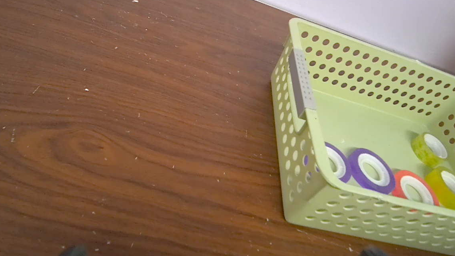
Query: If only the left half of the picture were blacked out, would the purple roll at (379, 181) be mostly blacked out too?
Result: no
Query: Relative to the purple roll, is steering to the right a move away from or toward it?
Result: toward
